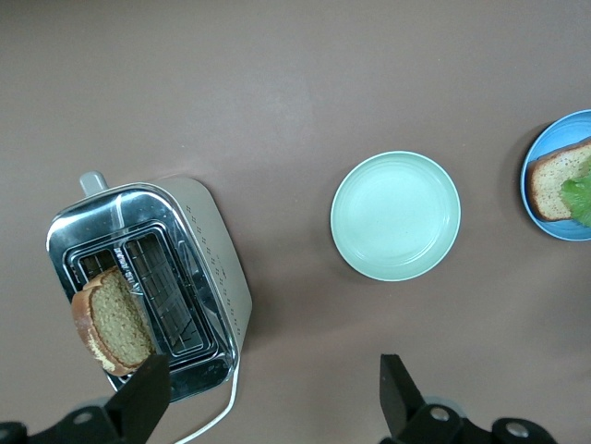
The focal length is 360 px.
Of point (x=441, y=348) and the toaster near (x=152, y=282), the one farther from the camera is point (x=441, y=348).
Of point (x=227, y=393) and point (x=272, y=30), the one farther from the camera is point (x=227, y=393).
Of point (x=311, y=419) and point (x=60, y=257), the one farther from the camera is point (x=311, y=419).
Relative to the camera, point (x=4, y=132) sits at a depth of 0.522 meters.
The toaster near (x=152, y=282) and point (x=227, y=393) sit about 0.309 meters from each other.
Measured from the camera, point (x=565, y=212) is 0.548 meters away.
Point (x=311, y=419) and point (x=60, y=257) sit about 0.478 meters from each other.
